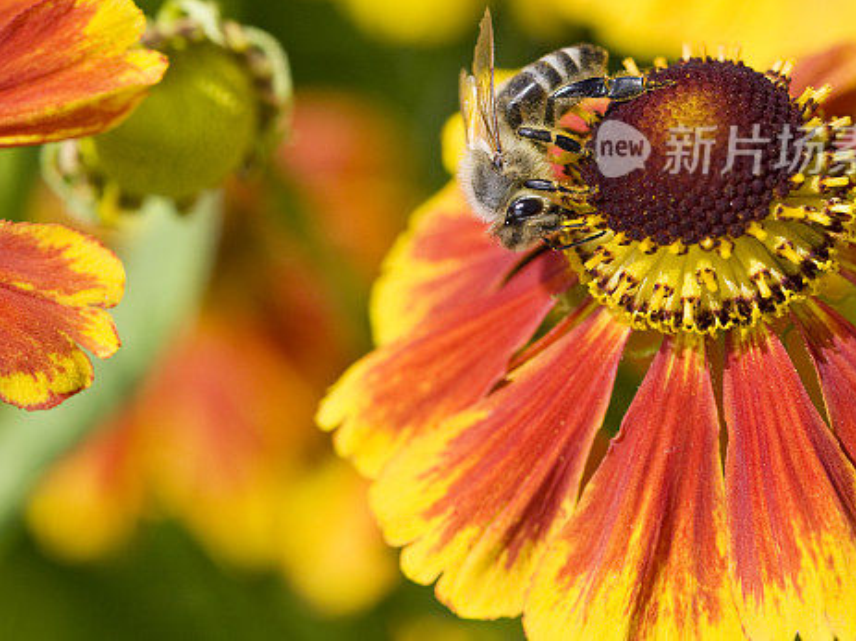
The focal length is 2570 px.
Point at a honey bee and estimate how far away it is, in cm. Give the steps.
Location: (527, 135)
Opposite edges: (492, 235), (555, 50)
Size in the image = √((555 − 492)² + (235 − 50)²) = 195 px
Actual size ≈ 1.3 cm
Distance from the camera = focal length × actual size / size in the image = 2570 × 1.3 / 195 = 17.1 cm
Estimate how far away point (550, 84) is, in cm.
16.9
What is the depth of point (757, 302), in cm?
16.3
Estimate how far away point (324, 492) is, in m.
0.24
